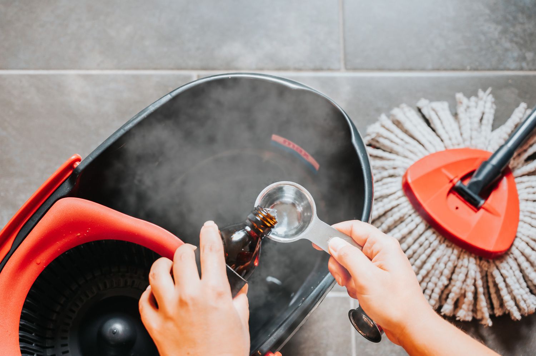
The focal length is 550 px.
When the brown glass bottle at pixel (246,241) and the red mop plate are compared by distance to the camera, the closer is the brown glass bottle.
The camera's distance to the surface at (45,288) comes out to 54.4 centimeters.
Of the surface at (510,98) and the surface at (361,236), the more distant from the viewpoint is the surface at (510,98).
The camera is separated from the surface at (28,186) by 71.8 centimeters.
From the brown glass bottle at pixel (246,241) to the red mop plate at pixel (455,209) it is 27.8 centimeters.
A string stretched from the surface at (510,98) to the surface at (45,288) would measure 62.3 centimeters.
